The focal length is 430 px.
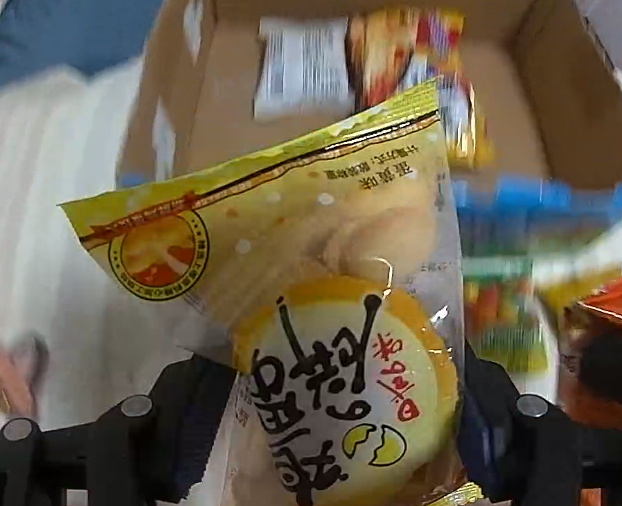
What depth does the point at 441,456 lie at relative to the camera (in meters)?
0.081

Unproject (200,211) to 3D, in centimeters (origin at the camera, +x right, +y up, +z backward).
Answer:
(-2.1, 0.7, -7.8)

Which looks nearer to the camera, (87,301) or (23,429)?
(23,429)

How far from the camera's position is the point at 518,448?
6.9cm

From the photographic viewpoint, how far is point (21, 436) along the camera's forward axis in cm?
6.7

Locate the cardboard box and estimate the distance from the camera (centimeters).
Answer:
(384, 66), 30.6 centimeters

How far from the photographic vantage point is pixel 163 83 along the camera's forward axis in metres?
0.252

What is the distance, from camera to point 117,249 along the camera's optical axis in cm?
8.1

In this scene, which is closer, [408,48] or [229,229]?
[229,229]

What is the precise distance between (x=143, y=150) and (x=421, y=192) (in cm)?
19.1

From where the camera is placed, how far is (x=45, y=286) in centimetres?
24.5

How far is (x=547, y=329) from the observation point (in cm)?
27.5

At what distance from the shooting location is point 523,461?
0.066m

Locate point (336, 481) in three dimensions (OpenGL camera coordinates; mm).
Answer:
(5, -49, -82)

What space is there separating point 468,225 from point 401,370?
17.8 cm

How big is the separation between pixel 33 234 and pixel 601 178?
402 millimetres
